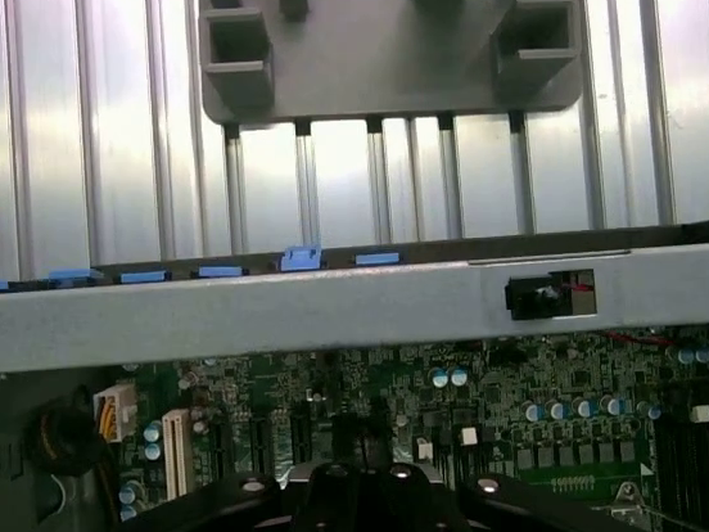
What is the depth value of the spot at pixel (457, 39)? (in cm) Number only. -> 28.3
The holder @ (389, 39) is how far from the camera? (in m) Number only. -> 0.281
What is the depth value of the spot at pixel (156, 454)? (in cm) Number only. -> 24.3
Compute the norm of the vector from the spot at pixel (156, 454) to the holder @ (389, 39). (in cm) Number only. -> 25.0
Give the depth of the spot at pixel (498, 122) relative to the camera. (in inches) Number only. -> 11.3
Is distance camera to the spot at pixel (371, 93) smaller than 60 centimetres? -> yep
